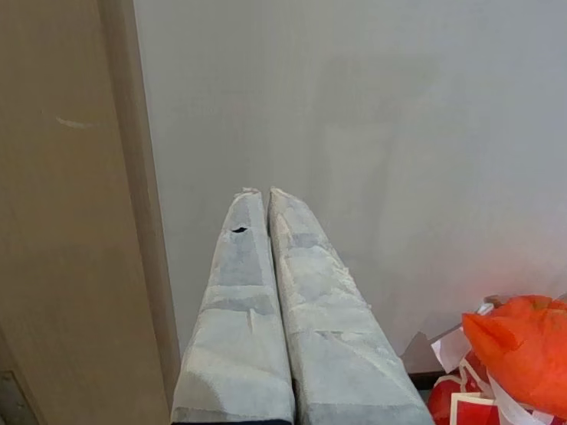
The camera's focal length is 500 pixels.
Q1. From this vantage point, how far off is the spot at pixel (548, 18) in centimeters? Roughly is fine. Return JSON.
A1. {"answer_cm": 60}

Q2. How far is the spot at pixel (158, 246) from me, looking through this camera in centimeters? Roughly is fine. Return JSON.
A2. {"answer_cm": 53}

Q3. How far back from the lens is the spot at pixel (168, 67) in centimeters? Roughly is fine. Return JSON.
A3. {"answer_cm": 55}

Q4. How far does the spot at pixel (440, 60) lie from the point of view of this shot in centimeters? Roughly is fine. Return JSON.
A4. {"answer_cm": 61}

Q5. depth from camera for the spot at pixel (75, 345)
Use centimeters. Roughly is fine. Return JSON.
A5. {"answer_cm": 56}

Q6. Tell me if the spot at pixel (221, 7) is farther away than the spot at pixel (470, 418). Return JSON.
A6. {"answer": false}

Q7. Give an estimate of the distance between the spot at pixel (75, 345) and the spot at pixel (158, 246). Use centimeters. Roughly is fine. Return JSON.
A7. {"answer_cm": 17}

